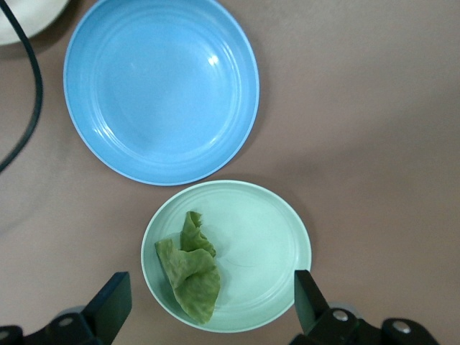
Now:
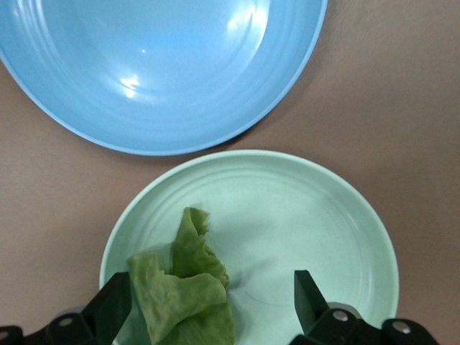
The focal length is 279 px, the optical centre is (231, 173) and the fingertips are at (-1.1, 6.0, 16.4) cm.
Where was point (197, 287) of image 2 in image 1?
[197, 256]
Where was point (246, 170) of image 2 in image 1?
[221, 189]
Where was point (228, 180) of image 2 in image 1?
[211, 194]
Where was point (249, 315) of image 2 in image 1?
[229, 273]
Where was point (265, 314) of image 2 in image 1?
[239, 272]
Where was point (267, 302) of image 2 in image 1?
[239, 265]
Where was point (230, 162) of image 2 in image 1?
[212, 185]
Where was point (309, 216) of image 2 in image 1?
[260, 213]
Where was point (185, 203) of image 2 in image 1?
[187, 209]
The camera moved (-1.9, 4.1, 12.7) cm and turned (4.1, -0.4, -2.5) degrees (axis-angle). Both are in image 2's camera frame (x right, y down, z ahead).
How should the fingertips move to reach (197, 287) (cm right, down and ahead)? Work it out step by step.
In image 1: (197, 256)
Lens distortion: small
Without the rotation = (197, 256) rotated by (-4.1, 0.4, 2.5) degrees = (194, 277)
Shift in y = 277 - 287 = -10 px
Pixels from centre = 277 - 173 = 104 px
Depth = (focal length * move down - pixels from centre * move ahead) / shift = (279 * 4.1 - 104 * 12.7) / (-10) = (1143.9 - 1320.8) / (-10) = -176.9 / (-10) = 17.7 cm
Right of the camera = (x - centre x) * depth / focal length = (197 - 231) * 17.7 / 279 = -2.2 cm
Down from the camera = (y - centre y) * depth / focal length = (287 - 173) * 17.7 / 279 = 7.2 cm
From the fingertips = (right, down, depth) - fingertips = (-2.2, 7.2, 17.7) - (-1.1, 6.0, 16.4) = (-1.1, 1.2, 1.3) cm
Between the fingers? maybe
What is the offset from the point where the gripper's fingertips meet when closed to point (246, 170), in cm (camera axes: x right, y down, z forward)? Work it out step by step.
In image 1: (221, 189)
Lens distortion: small
Without the rotation = (221, 189) rotated by (-4.1, 0.4, 2.5) degrees = (222, 209)
Shift in y = 209 - 170 = 39 px
Pixels from centre = 209 - 173 = 36 px
Depth = (focal length * move down - pixels from centre * move ahead) / shift = (279 * 4.1 - 36 * 12.7) / 39 = (1143.9 - 457.2) / 39 = 686.7 / 39 = 17.6 cm
Right of the camera = (x - centre x) * depth / focal length = (246 - 231) * 17.6 / 279 = 0.9 cm
Down from the camera = (y - centre y) * depth / focal length = (170 - 173) * 17.6 / 279 = -0.2 cm
From the fingertips = (right, down, depth) - fingertips = (0.9, -0.2, 17.6) - (-1.1, 6.0, 16.4) = (2.0, -6.2, 1.2) cm
Between the fingers? no
